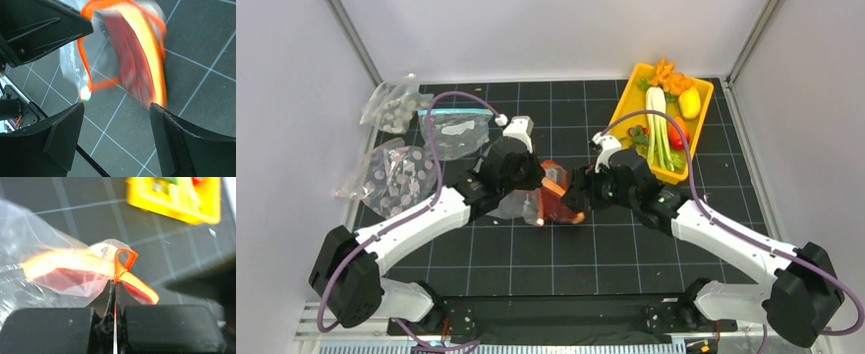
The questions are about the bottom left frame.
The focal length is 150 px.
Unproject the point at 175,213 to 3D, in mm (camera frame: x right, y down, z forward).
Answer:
(143, -130, 358)

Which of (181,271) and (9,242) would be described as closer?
(9,242)

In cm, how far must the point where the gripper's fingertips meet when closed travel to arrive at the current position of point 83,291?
15.3

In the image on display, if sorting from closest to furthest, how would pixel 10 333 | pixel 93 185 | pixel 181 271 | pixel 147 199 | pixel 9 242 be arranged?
pixel 10 333 → pixel 9 242 → pixel 147 199 → pixel 93 185 → pixel 181 271

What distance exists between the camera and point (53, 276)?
0.869ft

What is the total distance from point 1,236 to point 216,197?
502 millimetres

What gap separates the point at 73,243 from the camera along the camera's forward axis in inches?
11.44

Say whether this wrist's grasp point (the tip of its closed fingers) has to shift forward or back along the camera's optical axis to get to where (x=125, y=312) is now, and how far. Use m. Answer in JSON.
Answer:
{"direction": "back", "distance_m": 0.113}

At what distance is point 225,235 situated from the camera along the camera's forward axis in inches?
18.87

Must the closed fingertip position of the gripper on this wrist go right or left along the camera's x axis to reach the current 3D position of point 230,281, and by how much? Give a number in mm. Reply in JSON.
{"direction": "right", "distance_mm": 133}

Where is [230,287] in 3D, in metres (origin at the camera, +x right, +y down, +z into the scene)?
(0.133, 0.026, 0.171)

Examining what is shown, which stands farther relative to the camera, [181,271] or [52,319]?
[181,271]

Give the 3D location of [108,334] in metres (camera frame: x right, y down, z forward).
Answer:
(-0.004, 0.027, 0.058)

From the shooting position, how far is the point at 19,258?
0.256 meters

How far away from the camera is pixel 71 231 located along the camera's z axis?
0.958 feet

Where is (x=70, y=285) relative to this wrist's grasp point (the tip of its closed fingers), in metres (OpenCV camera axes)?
(-0.087, 0.018, 0.127)

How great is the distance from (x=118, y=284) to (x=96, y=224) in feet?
0.719

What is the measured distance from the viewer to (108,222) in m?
0.324

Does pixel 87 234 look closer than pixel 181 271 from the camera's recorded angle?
Yes

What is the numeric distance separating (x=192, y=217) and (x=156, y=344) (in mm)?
401

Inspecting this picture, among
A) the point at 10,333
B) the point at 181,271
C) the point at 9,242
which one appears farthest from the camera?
the point at 181,271

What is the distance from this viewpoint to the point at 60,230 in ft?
0.932

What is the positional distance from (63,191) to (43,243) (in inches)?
4.57

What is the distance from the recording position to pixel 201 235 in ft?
1.426

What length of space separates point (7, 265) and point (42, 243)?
68 millimetres

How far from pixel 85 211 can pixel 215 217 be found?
1.079 feet

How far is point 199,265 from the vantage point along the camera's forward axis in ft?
1.383
